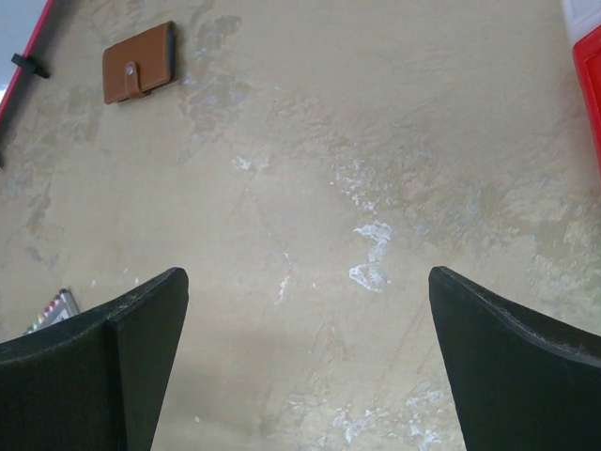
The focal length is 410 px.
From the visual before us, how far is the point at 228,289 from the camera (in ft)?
1.335

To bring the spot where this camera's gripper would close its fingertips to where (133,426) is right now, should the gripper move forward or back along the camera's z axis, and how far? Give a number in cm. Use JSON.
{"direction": "back", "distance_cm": 4.5}

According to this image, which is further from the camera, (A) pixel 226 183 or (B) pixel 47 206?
(B) pixel 47 206

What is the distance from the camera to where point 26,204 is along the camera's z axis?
0.571 metres

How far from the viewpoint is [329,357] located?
35.2cm

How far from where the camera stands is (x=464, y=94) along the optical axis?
13.07 inches

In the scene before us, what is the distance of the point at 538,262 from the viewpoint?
0.292 metres

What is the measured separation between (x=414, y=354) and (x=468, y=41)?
0.261m

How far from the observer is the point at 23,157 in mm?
588

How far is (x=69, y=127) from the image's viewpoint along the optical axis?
0.553 metres

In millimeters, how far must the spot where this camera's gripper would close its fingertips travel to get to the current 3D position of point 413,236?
207

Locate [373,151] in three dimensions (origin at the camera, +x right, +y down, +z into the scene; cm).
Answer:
(6.5, -6.5, 36.0)

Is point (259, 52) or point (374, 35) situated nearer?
point (374, 35)

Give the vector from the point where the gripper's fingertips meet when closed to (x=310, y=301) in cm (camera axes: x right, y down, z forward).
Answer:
(0.6, 5.1, 21.8)

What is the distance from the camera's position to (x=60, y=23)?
59.2cm

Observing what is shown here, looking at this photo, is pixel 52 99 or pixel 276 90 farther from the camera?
pixel 52 99

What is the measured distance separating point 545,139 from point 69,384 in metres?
0.334

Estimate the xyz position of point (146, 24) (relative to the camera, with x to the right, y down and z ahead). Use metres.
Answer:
(-0.190, -0.248, 0.512)

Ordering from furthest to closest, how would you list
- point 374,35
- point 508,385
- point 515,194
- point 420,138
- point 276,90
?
point 276,90 > point 374,35 > point 420,138 > point 515,194 > point 508,385

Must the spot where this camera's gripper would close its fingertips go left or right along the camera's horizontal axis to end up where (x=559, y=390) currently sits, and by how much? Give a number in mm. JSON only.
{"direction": "right", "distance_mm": 43}

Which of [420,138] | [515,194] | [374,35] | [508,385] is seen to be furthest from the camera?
[374,35]

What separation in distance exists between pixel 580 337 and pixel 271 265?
1.052ft

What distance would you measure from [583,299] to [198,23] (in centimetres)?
46.8

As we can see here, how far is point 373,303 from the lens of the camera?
0.342m

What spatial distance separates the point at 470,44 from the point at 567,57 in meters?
0.074

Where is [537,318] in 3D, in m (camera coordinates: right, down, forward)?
(0.056, 0.022, 0.093)

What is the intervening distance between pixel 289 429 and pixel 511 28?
38.6 centimetres
